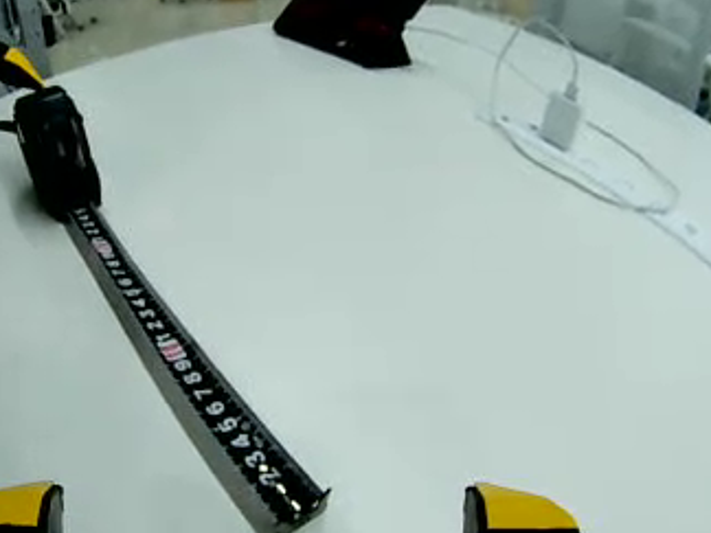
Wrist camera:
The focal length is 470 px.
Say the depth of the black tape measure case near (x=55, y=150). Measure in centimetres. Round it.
Maybe 26 cm.
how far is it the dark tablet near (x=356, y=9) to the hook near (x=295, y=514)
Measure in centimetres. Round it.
About 61 cm, straight-line.
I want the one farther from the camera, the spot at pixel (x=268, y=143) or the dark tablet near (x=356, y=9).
I'd go with the dark tablet near (x=356, y=9).
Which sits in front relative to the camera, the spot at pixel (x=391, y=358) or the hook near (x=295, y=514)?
That would be the hook near (x=295, y=514).
